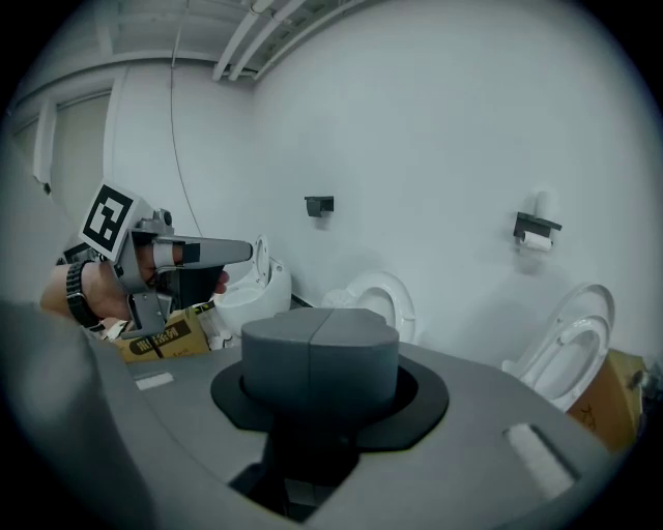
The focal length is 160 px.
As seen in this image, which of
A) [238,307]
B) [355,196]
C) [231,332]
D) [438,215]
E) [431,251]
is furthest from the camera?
[231,332]

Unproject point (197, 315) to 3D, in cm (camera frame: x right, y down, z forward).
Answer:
(-149.6, 63.1, 138.1)

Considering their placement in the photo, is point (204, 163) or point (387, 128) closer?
point (387, 128)

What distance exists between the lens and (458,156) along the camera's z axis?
464mm

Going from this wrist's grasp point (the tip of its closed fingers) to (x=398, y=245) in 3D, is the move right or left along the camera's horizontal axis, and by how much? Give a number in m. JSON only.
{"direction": "right", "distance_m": 0.359}

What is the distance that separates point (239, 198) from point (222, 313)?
1.187 metres

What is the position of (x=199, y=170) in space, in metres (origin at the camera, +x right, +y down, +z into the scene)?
(-1.274, -0.864, 1.124)

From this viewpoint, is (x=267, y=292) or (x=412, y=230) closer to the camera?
(x=412, y=230)

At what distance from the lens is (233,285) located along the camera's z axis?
1.277 metres

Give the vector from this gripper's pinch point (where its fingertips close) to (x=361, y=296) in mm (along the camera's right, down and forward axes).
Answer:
(130, 100, 513)

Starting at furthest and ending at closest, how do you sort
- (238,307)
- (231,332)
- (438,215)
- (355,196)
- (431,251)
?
(231,332) > (238,307) > (355,196) > (431,251) > (438,215)

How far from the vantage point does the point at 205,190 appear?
1.233 metres

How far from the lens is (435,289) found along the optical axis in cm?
69.8

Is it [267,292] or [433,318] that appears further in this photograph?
[267,292]

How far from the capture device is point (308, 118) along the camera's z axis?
86.8 centimetres

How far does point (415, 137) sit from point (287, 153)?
0.969m

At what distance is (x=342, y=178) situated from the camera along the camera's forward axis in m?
0.868

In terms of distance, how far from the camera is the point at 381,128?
0.624 metres

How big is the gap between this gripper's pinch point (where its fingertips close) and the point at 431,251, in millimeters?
748

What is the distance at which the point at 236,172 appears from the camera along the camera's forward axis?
4.557 feet

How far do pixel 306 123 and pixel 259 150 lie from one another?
74.8 centimetres

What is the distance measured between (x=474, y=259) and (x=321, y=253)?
94.1cm

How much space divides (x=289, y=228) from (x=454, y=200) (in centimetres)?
120.1

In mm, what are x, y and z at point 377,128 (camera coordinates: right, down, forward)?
(236, -659, 635)

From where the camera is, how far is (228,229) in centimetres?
150.9

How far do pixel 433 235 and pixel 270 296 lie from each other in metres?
1.147

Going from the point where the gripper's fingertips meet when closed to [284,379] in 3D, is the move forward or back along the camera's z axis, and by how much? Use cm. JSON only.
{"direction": "back", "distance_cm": 6.0}
